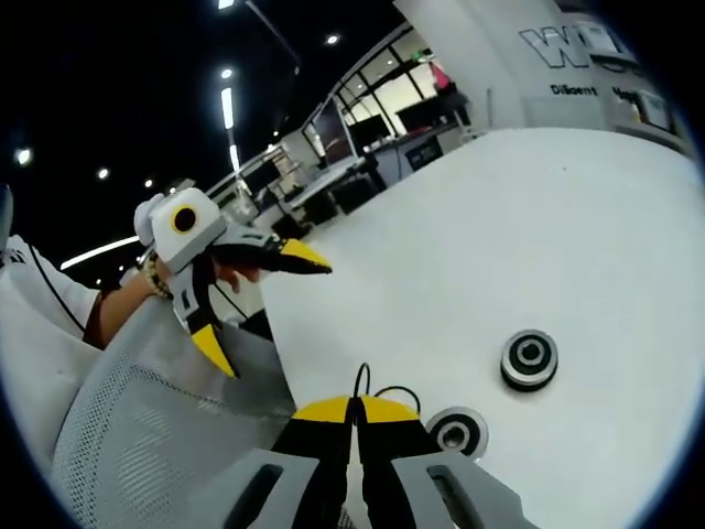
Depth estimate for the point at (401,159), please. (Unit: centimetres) It's roughly 181.5 centimetres from the lens.
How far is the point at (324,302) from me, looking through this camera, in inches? 13.0 inches or so.
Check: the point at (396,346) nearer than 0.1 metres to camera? No.
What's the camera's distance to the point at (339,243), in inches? It's roughly 19.1 inches from the lens.
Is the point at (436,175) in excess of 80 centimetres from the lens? No.
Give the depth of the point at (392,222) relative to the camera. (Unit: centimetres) It's about 43.8 centimetres away.
